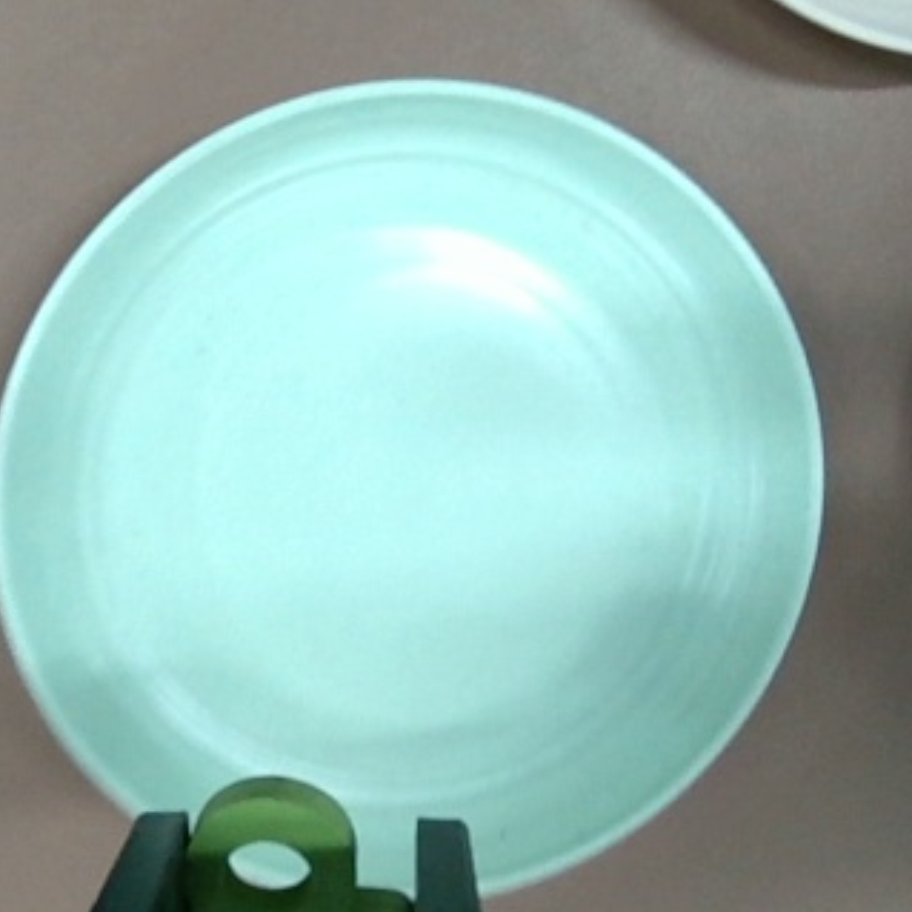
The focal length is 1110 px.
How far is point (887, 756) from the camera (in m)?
0.322
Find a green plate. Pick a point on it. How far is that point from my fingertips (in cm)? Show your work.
Where the fingertips would meet: pixel (299, 911), depth ≈ 16.4 cm
Green plate: pixel (407, 493), depth ≈ 28.5 cm
Forward = object depth - fingertip depth = 28.5 - 16.4 = 12.1 cm
Right of the fingertips ≈ 2.0 cm
Down from the fingertips ≈ -6.2 cm
Distance = √(forward² + right² + down²) = √(12.1² + 2.0² + (-6.2)²) = 13.7 cm
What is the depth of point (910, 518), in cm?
30.7
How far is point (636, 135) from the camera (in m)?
0.277
